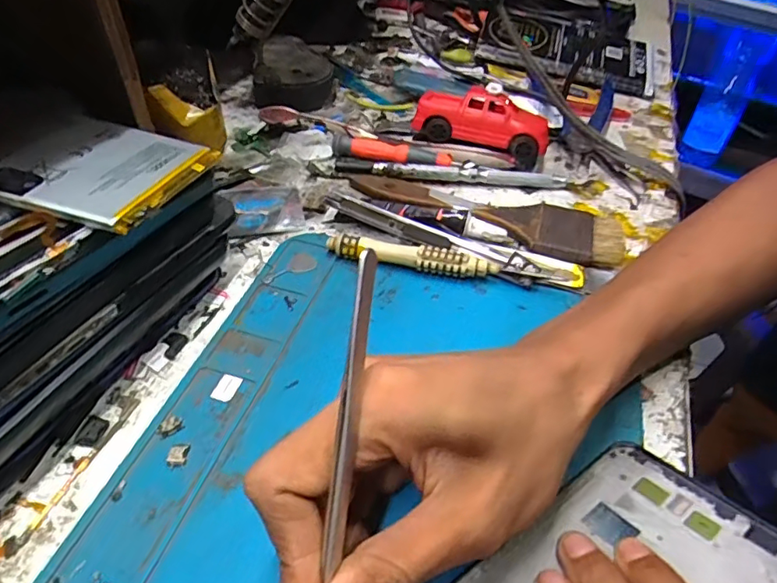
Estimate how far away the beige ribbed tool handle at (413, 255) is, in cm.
28.9
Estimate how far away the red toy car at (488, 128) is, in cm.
37.7
